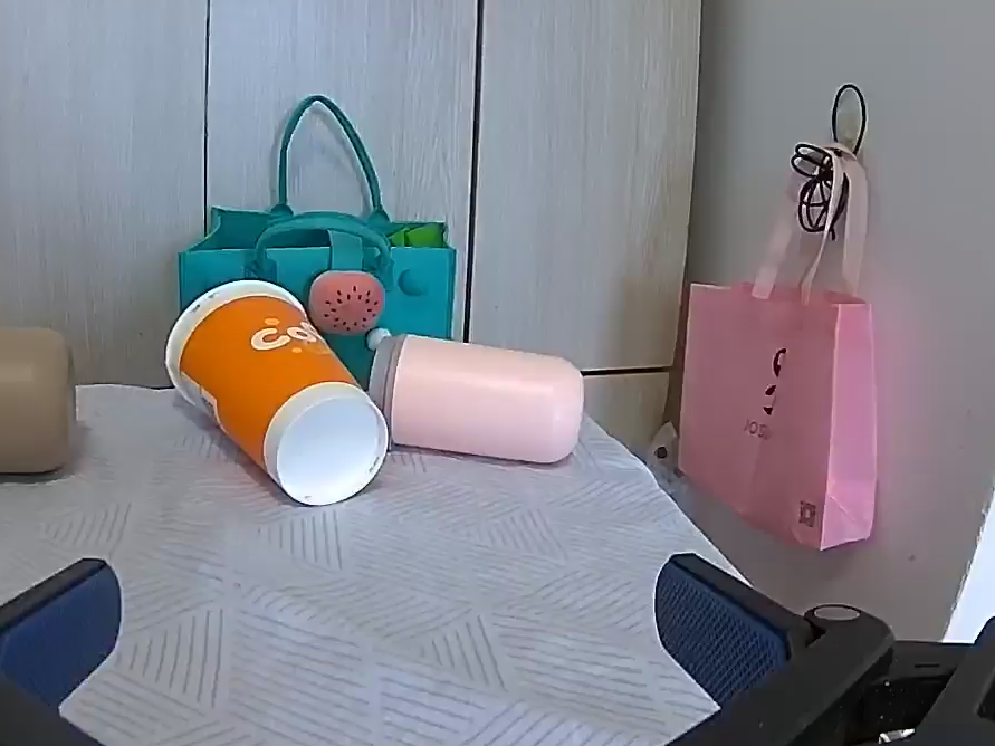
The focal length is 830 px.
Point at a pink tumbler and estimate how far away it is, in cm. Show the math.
Position in the image: (439, 391)
Endpoints: (468, 454), (483, 346)
Span in pixels = sqrt((483 - 468)^2 + (454 - 346)^2) = 109 px
Real span ≈ 5.9 cm
Distance = focal length * real span / span in pixels = 830 * 5.9 / 109 = 44.9 cm
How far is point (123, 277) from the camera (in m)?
1.009
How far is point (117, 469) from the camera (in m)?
0.410
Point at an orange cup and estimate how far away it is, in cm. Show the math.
Position in the image: (247, 356)
Endpoints: (232, 440), (327, 345)
Span in pixels = sqrt((327 - 232)^2 + (440 - 345)^2) = 134 px
Real span ≈ 6.6 cm
Distance = focal length * real span / span in pixels = 830 * 6.6 / 134 = 40.9 cm
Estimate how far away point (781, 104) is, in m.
0.960
